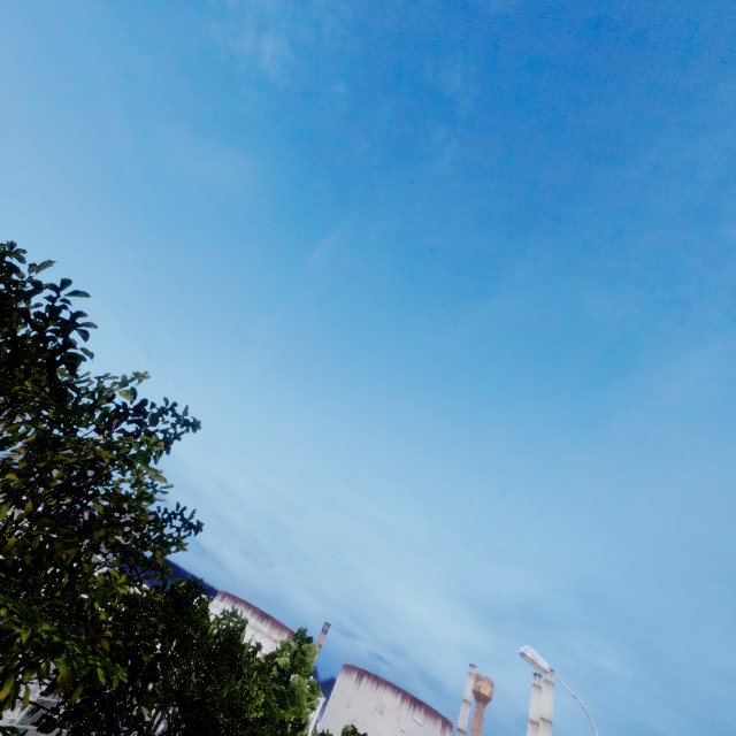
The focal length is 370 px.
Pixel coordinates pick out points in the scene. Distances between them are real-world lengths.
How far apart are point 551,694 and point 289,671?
78.0 meters

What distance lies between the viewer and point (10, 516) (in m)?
3.28

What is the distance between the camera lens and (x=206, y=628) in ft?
16.3

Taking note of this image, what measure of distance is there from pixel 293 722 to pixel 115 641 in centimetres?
3989

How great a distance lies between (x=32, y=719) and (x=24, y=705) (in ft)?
86.2

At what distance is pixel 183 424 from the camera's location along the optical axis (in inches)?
260

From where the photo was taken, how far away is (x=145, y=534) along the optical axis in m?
3.76

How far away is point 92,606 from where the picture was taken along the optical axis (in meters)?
3.28

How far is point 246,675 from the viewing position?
11352 millimetres

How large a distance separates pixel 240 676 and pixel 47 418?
1249 cm

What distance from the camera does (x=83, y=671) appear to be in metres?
2.64

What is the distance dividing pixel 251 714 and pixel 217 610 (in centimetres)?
5249

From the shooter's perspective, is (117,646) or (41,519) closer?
(41,519)

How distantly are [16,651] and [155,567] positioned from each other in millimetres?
3388

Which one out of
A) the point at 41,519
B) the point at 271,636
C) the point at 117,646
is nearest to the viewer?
the point at 41,519

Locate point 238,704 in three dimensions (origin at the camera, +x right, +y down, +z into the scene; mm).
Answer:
(-3746, 9740, 10656)

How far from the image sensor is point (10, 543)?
340 cm

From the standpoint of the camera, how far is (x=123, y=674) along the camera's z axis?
3090 mm

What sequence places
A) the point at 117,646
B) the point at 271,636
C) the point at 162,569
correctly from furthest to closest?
the point at 271,636
the point at 162,569
the point at 117,646

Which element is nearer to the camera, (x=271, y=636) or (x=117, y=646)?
(x=117, y=646)

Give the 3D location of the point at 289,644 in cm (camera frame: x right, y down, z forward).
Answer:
(-554, 1943, 2586)

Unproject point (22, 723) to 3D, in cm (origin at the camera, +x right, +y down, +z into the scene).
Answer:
(-1252, 1290, 1334)
